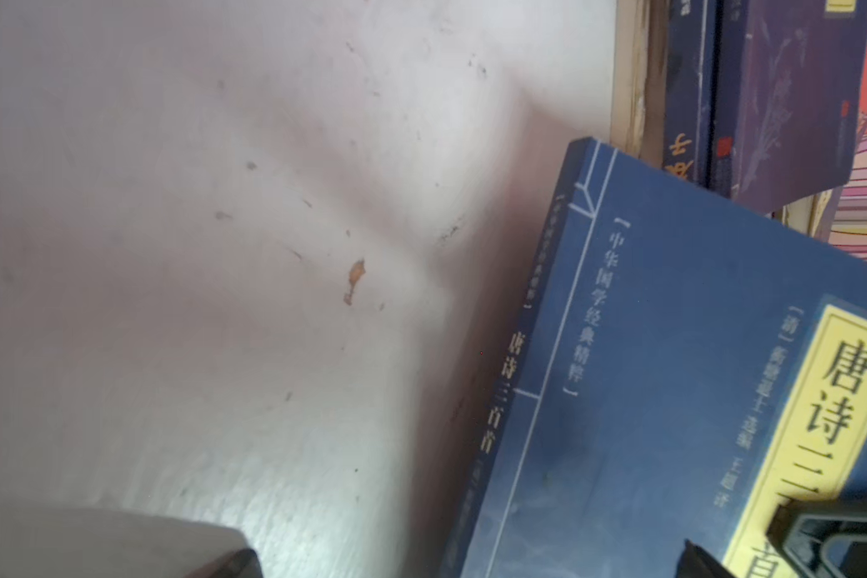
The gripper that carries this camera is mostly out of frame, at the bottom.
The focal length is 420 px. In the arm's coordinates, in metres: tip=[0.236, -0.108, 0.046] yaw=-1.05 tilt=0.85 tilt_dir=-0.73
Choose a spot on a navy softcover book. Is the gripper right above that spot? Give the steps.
Navy softcover book: at (722, 362)
Going straight down, the gripper lands at: (372, 505)
Offset right in the image ≈ 0.084 m
Offset up in the image ≈ 0.035 m
Image right, in the arm's axes = (cos(yaw), sin(yaw)) = (cos(-1.05), sin(-1.05)) = (0.498, -0.867)
Image up, in the arm's axes = (-sin(yaw), cos(yaw)) = (0.867, 0.498)
Move = offset right × image right + offset up × image up = 0.084 × (0.498, -0.867) + 0.035 × (0.867, 0.498) = (0.072, -0.055) m
Goal = tip + move = (0.236, -0.108) + (0.072, -0.055) = (0.308, -0.163) m
Distance to move = √(0.072² + (-0.055)²) = 0.091 m
Lined up (within 0.02 m)? 0.091 ≥ 0.02, so no
